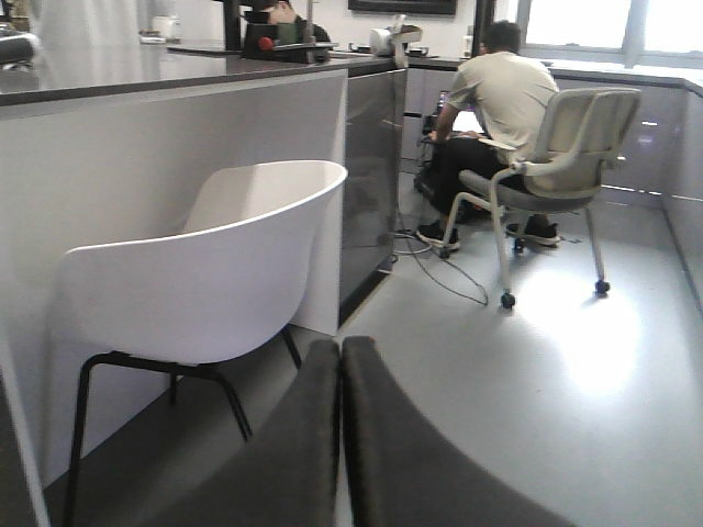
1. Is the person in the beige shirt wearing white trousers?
No, they're black.
2. The dark-grey panel at x=367, y=187 is how far from the camera? No need to be exact. Reply in plain English.
The dark-grey panel at x=367, y=187 appears at a camera distance of 6 feet.
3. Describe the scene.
This is an indoor workspace with a smooth, shiny grey floor and long counters. A white chair with black legs stands at the left, and farther back a person in a light shirt sits facing away near a grey chair on casters. Bright windows are visible at the upper right.
4. Estimate how far the point at x=223, y=118 lies from the spot at x=501, y=94 in the physical scene. No need to be exact. Reply in plain English.
The 3D distance between the spot at x=501, y=94 and the point at x=223, y=118 comes to 4 feet.
5. Looking at this photo, what's the depth of the spot at x=501, y=94? No need to be exact. Reply in plain English.
The distance from the camera to the spot at x=501, y=94 is 7 feet.
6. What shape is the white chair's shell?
It is a wide, curved tub shape that wraps around the seat.
